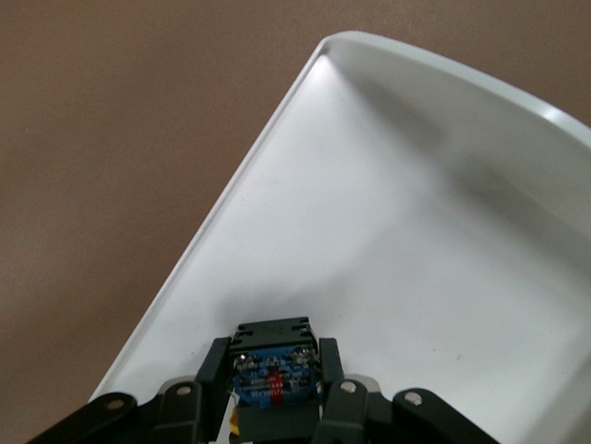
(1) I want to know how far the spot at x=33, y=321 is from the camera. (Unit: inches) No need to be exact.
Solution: Approximately 10 inches
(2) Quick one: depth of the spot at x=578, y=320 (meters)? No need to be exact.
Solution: Approximately 0.18 meters
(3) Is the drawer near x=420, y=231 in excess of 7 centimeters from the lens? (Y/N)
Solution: Y
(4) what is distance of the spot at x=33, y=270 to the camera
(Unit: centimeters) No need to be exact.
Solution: Approximately 24 centimeters
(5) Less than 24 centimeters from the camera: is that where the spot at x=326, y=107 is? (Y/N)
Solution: Y
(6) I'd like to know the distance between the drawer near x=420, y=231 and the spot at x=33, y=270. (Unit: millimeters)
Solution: Approximately 242 millimeters
